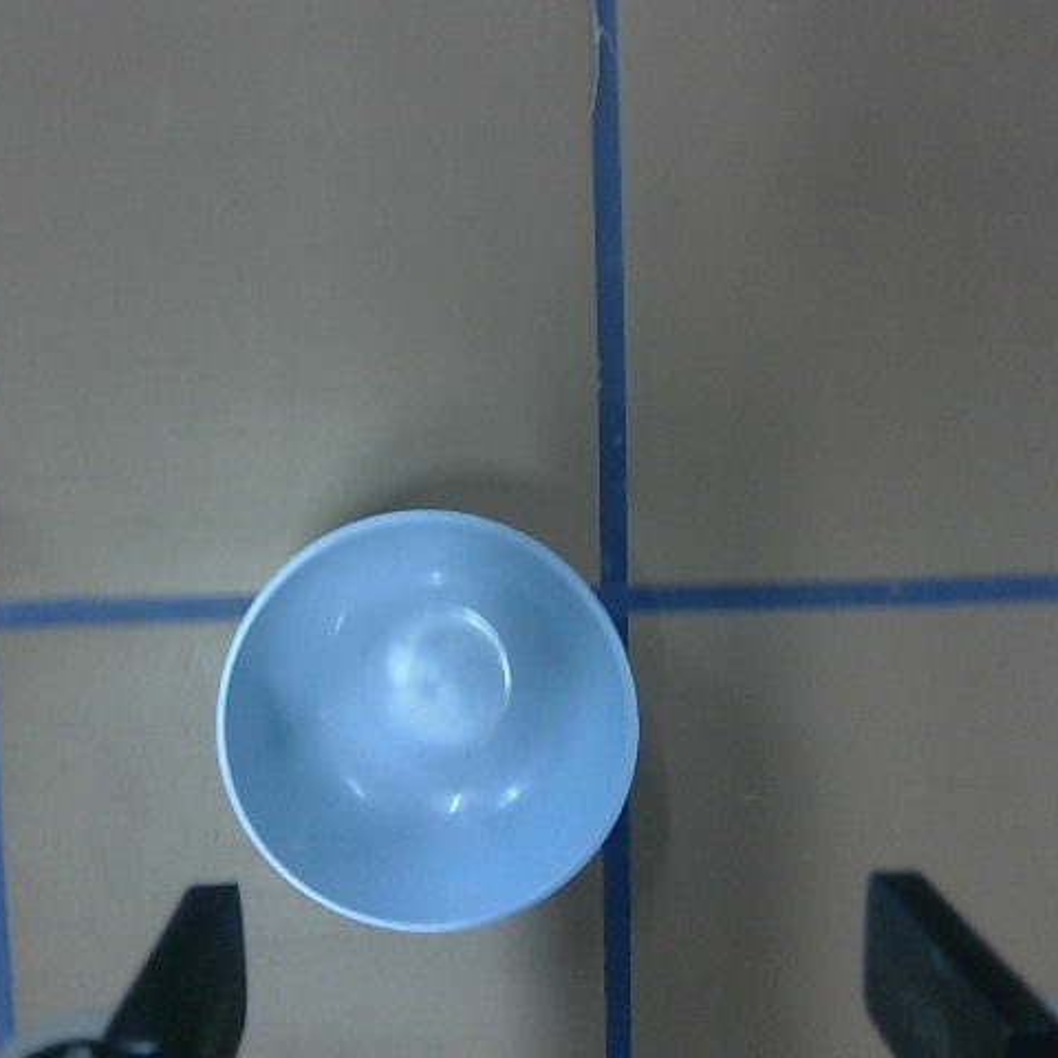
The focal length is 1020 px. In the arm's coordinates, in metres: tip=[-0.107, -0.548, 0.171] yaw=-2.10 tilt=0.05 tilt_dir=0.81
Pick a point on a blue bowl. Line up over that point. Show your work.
Blue bowl: pixel (430, 715)
Spot straight below the gripper: (531, 662)
Offset right in the image: about -0.033 m
Offset up in the image: about -0.018 m
Image right, in the arm's axes = (cos(yaw), sin(yaw)) = (cos(-2.10), sin(-2.10)) = (-0.505, -0.863)
Image up, in the arm's axes = (-sin(yaw), cos(yaw)) = (0.863, -0.505)
Move = offset right * image right + offset up * image up = -0.033 * (-0.505, -0.863) + (-0.018) * (0.863, -0.505) = (0.001, 0.038) m
New position = tip + move = (-0.107, -0.548) + (0.001, 0.038) = (-0.106, -0.510) m
Length of the move = sqrt(0.001^2 + 0.038^2) = 0.038 m
Lined up before the move (within 0.02 m)? 0.038 >= 0.02, so no
